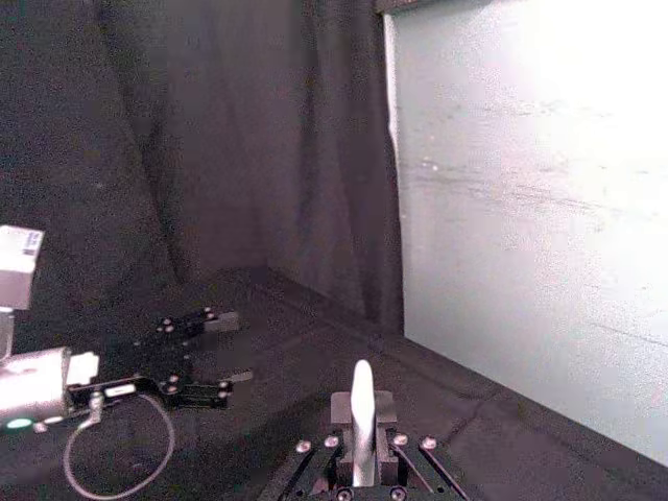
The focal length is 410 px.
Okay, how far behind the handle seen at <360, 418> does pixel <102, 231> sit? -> Roughly 57.8 centimetres.
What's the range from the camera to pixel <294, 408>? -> Roughly 46.9 centimetres.
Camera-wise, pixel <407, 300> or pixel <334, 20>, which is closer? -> Pixel <334, 20>.
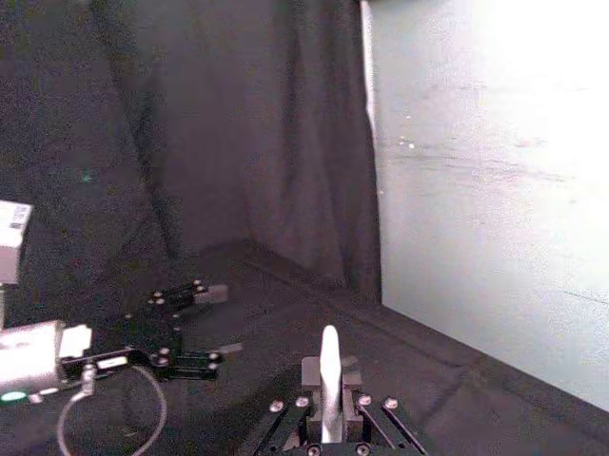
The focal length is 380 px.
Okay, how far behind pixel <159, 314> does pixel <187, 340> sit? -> Roughly 16.7 centimetres.
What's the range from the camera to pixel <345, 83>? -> Roughly 78.9 centimetres.
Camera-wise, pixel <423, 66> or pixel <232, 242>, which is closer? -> Pixel <423, 66>.
